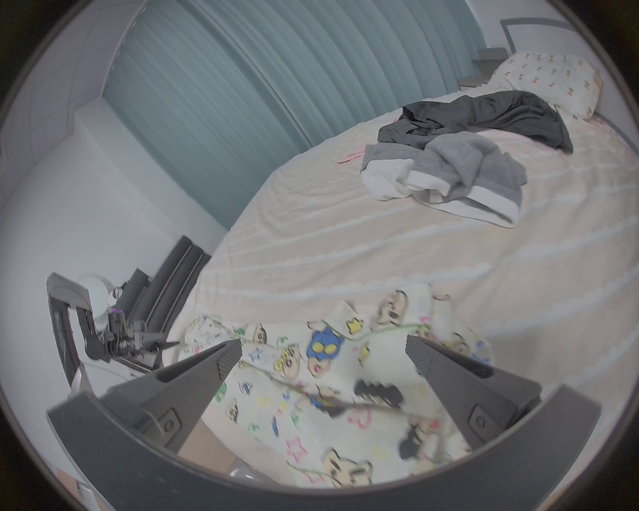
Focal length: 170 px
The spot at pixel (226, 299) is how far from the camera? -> 43.6 cm
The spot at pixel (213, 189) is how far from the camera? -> 178.0 cm
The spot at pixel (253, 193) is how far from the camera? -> 182.1 cm
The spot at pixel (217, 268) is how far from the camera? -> 63.3 cm
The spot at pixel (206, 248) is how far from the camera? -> 200.8 cm
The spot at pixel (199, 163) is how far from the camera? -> 151.2 cm
